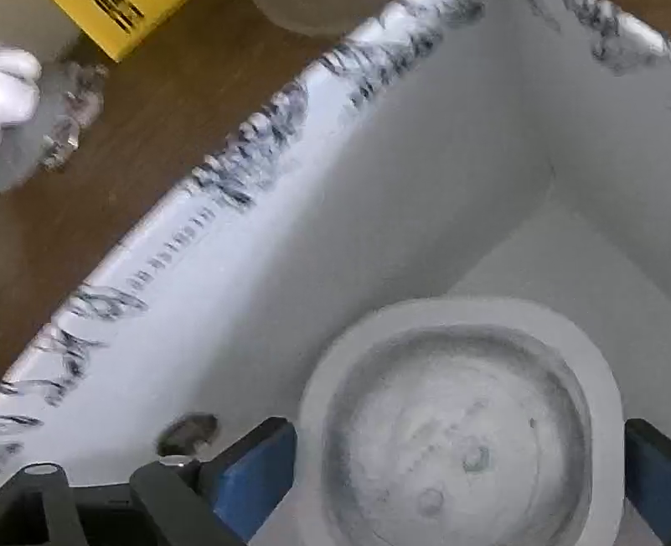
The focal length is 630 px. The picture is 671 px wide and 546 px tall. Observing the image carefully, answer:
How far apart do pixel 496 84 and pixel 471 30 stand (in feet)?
0.059

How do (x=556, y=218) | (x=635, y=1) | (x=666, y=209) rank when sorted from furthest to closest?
(x=635, y=1), (x=556, y=218), (x=666, y=209)

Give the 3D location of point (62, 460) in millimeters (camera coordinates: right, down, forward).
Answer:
(-61, 40, 123)

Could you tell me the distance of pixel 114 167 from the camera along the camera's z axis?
0.267 m

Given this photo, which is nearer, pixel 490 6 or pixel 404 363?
pixel 490 6

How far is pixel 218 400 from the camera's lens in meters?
0.147

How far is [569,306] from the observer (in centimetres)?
15.8

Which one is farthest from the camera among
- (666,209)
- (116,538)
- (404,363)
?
(404,363)

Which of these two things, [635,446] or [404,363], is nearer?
[635,446]

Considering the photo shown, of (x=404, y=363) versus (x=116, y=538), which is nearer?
(x=116, y=538)

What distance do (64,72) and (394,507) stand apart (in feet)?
0.938

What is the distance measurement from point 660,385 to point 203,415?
4.49 inches

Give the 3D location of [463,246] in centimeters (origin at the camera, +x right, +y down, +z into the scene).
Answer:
(3.3, -0.7, 15.8)

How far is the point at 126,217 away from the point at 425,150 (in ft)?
0.558

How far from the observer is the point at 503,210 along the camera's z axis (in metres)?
0.156

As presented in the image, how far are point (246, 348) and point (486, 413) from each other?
55 mm

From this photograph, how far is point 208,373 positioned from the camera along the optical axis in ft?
0.446

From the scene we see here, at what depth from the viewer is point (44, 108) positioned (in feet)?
0.985

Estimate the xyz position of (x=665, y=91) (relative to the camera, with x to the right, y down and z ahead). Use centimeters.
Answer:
(4.8, -2.7, 8.0)

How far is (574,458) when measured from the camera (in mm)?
124

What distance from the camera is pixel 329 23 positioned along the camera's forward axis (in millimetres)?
231

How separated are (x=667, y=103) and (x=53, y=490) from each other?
11.2cm

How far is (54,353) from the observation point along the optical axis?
0.105m
